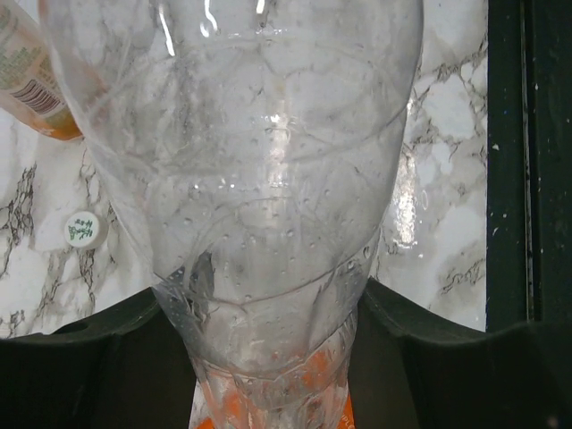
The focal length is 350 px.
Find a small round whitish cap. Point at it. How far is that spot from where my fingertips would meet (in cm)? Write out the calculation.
Where the fingertips would meet: at (273, 263), depth ≈ 14.9 cm
Small round whitish cap: at (86, 228), depth ≈ 27.3 cm
Ahead = object depth - fingertip depth = 27.3 - 14.9 = 12.4 cm
Right of the fingertips ≈ -15.3 cm
Down from the fingertips ≈ -1.1 cm
Straight-line distance = sqrt(ahead^2 + right^2 + down^2) = sqrt(12.4^2 + (-15.3)^2 + (-1.1)^2) = 19.7 cm
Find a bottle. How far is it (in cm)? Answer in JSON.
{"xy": [30, 94], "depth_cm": 23.9}
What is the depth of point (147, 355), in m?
0.080
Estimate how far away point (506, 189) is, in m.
0.275
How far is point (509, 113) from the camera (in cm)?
29.0
